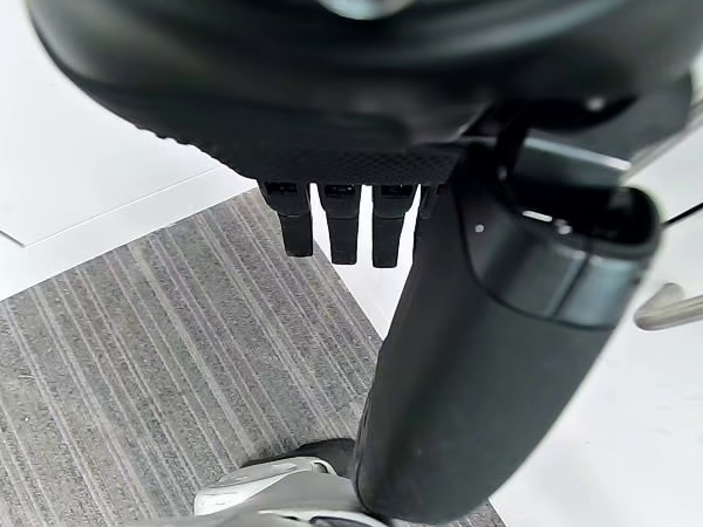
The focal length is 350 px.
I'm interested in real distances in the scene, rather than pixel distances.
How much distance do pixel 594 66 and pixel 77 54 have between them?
64 millimetres

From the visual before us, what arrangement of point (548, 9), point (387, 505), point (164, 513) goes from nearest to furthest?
point (548, 9) < point (387, 505) < point (164, 513)

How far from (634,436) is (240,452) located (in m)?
0.526

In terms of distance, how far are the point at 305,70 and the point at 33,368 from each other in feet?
2.444

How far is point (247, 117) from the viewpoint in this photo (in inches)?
2.05

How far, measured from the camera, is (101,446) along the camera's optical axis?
0.534 meters

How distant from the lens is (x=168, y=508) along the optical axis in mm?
511

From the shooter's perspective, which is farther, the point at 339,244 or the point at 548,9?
the point at 339,244

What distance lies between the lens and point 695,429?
0.583 ft

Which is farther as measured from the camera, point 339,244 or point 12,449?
point 12,449

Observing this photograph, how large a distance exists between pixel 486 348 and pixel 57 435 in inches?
28.28

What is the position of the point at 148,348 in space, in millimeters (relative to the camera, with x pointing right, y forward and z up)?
(-337, 595, -142)

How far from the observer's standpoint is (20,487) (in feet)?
1.651

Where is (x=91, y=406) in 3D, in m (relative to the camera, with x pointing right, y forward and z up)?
(-0.403, 0.554, -0.224)

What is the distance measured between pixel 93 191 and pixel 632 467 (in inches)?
26.20

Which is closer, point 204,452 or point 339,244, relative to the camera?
point 339,244

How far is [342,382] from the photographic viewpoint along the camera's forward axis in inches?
23.71

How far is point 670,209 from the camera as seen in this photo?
0.452 ft

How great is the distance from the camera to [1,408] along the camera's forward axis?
541 millimetres

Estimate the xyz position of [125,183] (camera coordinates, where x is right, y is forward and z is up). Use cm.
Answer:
(-31.7, 52.2, 11.2)

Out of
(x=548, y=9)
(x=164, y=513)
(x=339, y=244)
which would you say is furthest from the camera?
(x=164, y=513)

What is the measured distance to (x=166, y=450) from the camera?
54.0 cm

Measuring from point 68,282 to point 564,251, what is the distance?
77.1 cm
